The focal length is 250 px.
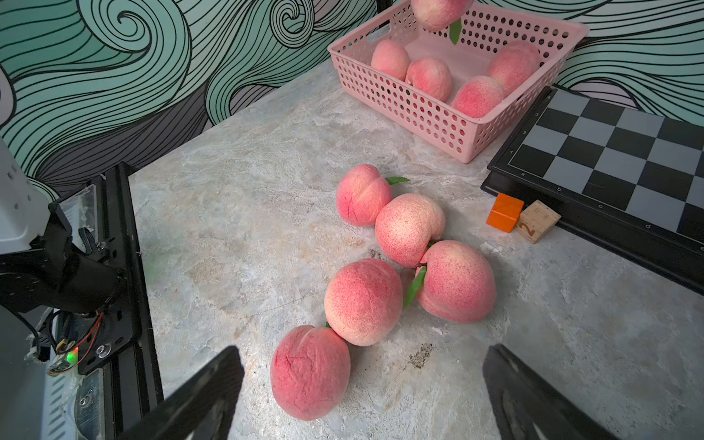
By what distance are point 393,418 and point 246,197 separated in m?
0.355

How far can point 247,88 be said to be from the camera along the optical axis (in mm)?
596

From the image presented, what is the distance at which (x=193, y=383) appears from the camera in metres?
0.075

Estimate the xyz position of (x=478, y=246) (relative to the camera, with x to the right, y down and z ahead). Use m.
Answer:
(0.148, 0.033, 0.304)

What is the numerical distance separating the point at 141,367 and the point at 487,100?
1.774 feet

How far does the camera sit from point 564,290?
0.864ft

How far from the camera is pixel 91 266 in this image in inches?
12.72

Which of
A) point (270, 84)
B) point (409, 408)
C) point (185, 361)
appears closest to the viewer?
point (409, 408)

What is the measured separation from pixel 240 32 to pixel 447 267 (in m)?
0.615

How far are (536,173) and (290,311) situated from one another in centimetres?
33.7

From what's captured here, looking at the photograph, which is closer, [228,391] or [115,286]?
[228,391]

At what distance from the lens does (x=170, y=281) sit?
358mm

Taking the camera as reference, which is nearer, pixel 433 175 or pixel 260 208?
pixel 433 175

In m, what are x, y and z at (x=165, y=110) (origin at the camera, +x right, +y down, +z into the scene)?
(-0.416, -0.215, 0.531)

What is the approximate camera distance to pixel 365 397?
0.247 meters

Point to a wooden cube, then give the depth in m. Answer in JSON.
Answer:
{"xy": [539, 220], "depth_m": 0.277}

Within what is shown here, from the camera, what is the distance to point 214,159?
486 millimetres

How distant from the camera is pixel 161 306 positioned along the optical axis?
1.113ft
